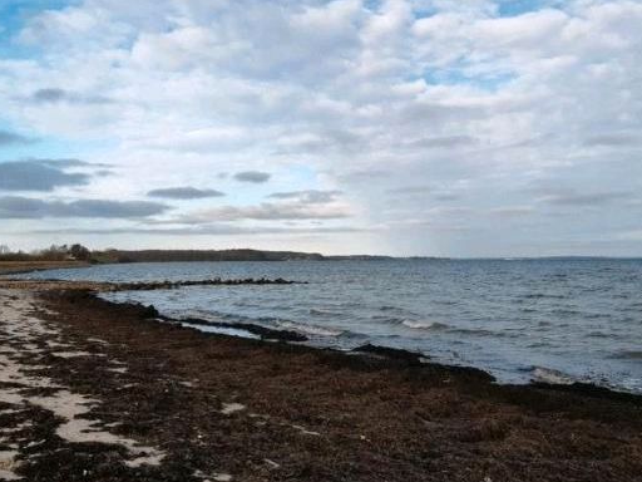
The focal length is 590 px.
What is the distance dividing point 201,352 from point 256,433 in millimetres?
9657

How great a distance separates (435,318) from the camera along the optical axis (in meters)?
31.9

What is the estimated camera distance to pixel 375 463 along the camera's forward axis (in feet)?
25.7

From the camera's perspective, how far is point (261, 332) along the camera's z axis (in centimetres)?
2556

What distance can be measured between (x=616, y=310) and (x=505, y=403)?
1037 inches

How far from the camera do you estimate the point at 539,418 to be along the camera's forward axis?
11082 mm

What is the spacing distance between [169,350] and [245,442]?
35.0 ft

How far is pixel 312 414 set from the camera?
418 inches

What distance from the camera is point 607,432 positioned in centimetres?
1027

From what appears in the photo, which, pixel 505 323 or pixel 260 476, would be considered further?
pixel 505 323

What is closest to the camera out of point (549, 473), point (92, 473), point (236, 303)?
point (92, 473)

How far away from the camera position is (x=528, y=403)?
40.6ft

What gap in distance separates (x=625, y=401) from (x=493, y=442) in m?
5.69

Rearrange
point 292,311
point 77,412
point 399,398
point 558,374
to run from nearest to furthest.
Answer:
point 77,412 → point 399,398 → point 558,374 → point 292,311

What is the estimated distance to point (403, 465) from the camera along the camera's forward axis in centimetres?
787

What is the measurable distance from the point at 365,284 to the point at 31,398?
6541cm

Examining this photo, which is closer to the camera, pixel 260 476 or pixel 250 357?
pixel 260 476

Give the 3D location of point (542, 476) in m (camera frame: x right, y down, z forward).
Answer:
(2.94, 3.13, 7.80)

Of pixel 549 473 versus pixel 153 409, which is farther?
pixel 153 409

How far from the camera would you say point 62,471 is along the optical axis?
6481 millimetres

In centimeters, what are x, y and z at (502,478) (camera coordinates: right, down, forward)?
(234, 308, 758)

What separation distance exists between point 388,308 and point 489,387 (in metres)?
24.7

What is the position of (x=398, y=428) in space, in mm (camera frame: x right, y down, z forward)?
(1295, 3158, 9856)
